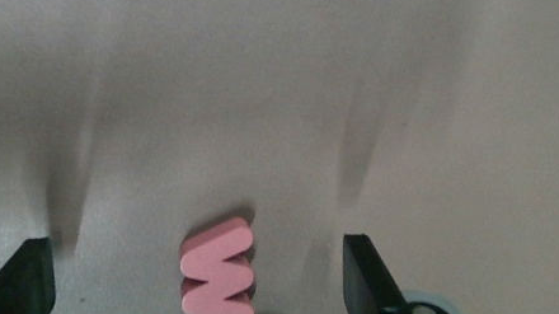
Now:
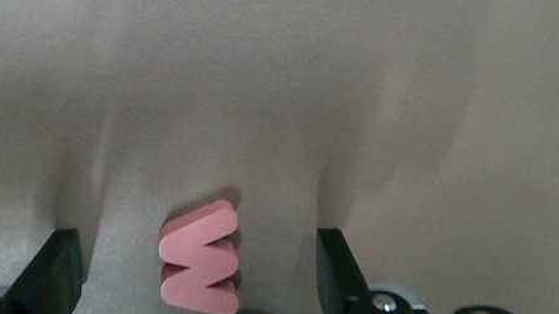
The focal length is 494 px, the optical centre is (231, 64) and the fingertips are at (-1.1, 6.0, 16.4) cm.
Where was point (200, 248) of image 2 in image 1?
[218, 263]
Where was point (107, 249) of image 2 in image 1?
[128, 263]
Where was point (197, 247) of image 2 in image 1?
[216, 262]
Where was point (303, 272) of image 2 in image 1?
[312, 282]
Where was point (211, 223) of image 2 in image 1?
[229, 239]
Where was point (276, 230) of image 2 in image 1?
[287, 244]
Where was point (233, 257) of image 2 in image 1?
[248, 271]
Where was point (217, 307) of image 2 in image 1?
out of view
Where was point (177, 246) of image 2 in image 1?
[196, 262]
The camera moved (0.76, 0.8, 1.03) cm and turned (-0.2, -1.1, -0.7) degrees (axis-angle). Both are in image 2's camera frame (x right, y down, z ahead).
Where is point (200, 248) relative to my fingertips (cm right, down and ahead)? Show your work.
Match in image 1: (218, 263)
Lens distortion: small
With the camera's turn undone = (218, 263) rotated by (0.2, 1.1, 0.7) degrees = (225, 261)
Parallax in x = 225 - 200 = 25 px
Pixels from centre = 225 - 231 = -6 px
Depth = (focal length * move right - pixels from centre * move ahead) / parallax = (494 * 0.76 - (-6) * 1.03) / 25 = (375.44 - (-6.18)) / 25 = 381.62 / 25 = 15.3 cm
Right of the camera = (x - centre x) * depth / focal length = (200 - 231) * 15.3 / 494 = -1.0 cm
Down from the camera = (y - centre y) * depth / focal length = (248 - 64) * 15.3 / 494 = 5.7 cm
From the fingertips = (right, down, depth) - fingertips = (-1.0, 5.7, 15.3) - (-1.1, 6.0, 16.4) = (0.1, -0.3, -1.1) cm
Between the fingers? yes
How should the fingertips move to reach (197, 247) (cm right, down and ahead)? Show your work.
Match in image 1: (216, 262)
Lens distortion: small
With the camera's turn undone = (216, 262) rotated by (0.2, 1.1, 0.7) degrees = (223, 260)
Parallax in x = 223 - 197 = 26 px
Pixels from centre = 223 - 231 = -8 px
Depth = (focal length * move right - pixels from centre * move ahead) / parallax = (494 * 0.76 - (-8) * 1.03) / 26 = (375.44 - (-8.24)) / 26 = 383.68 / 26 = 14.8 cm
Right of the camera = (x - centre x) * depth / focal length = (197 - 231) * 14.8 / 494 = -1.0 cm
Down from the camera = (y - centre y) * depth / focal length = (247 - 64) * 14.8 / 494 = 5.5 cm
From the fingertips = (right, down, depth) - fingertips = (-1.0, 5.5, 14.8) - (-1.1, 6.0, 16.4) = (0.1, -0.5, -1.6) cm
Between the fingers? yes
